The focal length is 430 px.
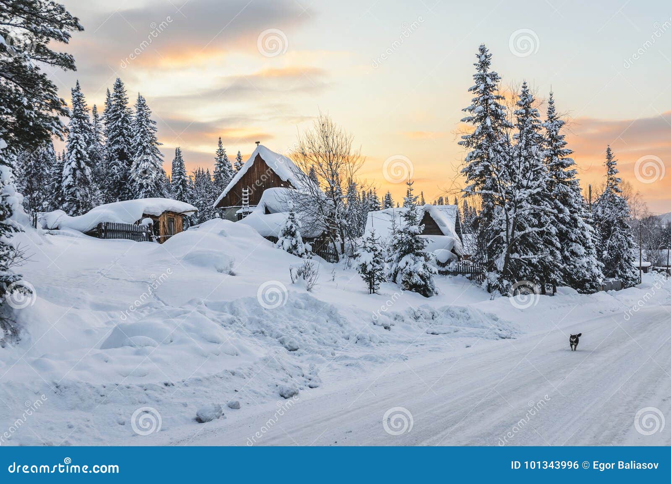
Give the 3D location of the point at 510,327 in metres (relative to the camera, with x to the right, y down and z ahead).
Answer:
(5.77, 2.83, 14.05)

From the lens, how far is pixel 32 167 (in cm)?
4288

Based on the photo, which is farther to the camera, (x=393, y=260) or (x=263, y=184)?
(x=263, y=184)

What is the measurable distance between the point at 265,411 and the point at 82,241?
65.2ft

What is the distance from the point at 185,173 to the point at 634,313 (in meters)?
54.3

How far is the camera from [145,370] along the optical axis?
6676 mm

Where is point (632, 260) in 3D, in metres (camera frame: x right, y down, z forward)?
(29.77, 1.89, 42.66)

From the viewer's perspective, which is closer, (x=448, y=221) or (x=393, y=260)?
(x=393, y=260)

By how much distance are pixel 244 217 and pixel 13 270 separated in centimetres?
2614

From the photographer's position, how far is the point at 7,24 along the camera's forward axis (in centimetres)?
989

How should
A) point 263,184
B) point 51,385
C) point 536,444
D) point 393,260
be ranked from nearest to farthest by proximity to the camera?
point 536,444, point 51,385, point 393,260, point 263,184

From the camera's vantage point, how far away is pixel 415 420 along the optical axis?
554 centimetres

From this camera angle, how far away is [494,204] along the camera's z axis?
24797 mm

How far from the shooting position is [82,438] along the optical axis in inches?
201

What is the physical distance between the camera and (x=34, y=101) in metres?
10.0

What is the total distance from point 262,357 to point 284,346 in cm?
131

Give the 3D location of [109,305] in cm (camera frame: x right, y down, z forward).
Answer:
(-537, 151, 1010)

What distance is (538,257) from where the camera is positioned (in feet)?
71.9

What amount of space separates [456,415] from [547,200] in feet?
76.6

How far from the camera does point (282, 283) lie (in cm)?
1423

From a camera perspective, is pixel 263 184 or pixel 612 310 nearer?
pixel 612 310

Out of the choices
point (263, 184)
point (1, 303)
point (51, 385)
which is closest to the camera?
point (51, 385)

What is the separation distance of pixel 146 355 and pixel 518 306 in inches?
581
